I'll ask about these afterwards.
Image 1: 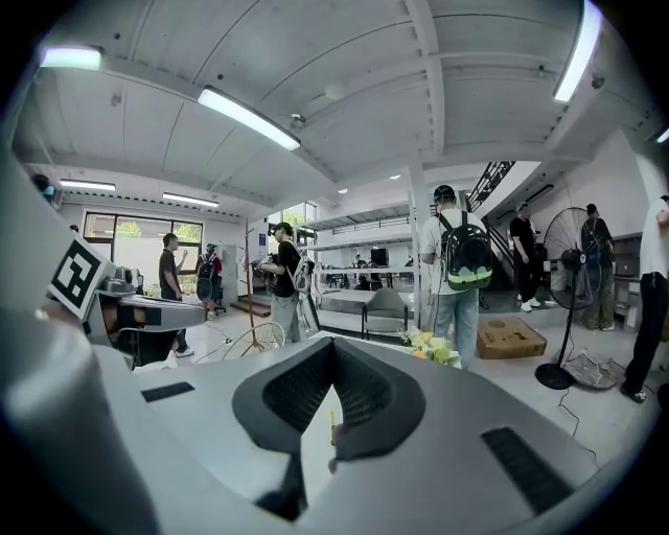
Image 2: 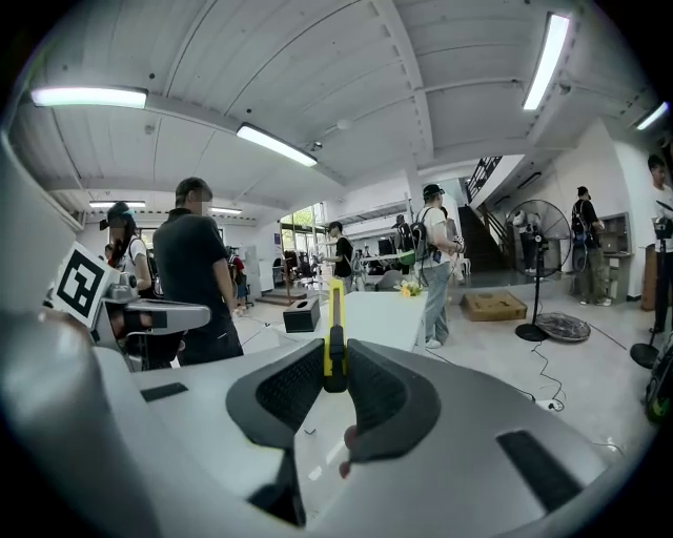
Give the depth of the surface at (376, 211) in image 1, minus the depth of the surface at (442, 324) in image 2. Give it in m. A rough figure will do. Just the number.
0.5
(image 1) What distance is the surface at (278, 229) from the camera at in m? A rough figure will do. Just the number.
1.6
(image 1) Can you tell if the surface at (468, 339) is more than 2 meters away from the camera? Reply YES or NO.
NO
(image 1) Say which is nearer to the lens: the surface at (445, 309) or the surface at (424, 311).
surface at (445, 309)
